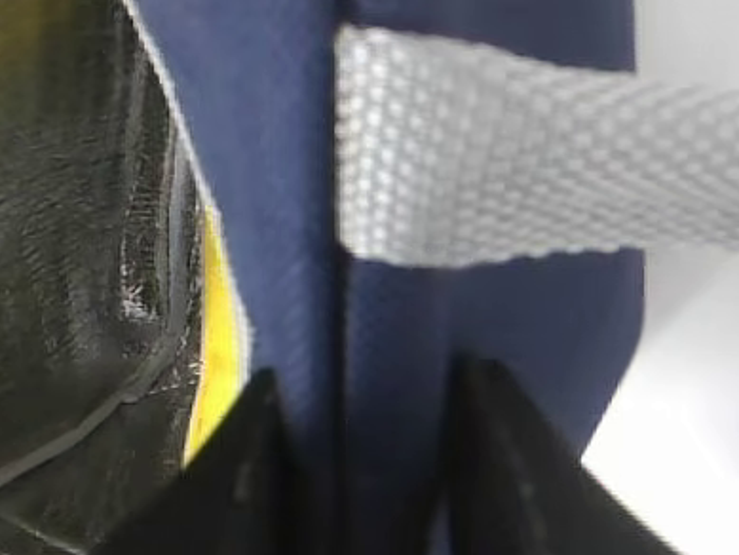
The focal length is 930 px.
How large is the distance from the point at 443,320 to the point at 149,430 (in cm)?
24.7

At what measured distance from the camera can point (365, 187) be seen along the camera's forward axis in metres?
0.093

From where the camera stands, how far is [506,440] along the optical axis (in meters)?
0.095

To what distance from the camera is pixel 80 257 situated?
31.5 centimetres

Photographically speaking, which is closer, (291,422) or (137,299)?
(291,422)

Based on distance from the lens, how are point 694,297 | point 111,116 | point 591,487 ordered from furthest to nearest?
1. point 111,116
2. point 694,297
3. point 591,487

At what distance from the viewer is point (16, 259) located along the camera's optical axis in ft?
0.934

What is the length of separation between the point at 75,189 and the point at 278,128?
227mm

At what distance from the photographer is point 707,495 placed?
0.230m

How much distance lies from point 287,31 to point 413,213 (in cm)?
2.2

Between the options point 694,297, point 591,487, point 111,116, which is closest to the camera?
point 591,487

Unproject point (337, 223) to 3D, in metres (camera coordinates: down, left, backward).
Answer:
(-0.006, 0.003, -0.095)

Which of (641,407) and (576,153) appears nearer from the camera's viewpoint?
(576,153)

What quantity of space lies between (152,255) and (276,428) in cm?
25.8

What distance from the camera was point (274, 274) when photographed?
99 millimetres

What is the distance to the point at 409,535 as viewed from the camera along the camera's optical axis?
4.28 inches

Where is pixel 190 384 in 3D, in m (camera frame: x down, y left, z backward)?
(0.041, 0.068, -0.359)

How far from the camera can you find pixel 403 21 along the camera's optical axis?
0.290 feet

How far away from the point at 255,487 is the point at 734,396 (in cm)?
16.4

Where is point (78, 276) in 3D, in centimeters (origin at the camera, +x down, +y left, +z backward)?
(0.0, 9.8, -31.6)

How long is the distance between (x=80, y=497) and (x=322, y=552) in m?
0.211

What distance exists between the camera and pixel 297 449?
0.335ft

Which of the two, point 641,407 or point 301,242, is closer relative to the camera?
point 301,242
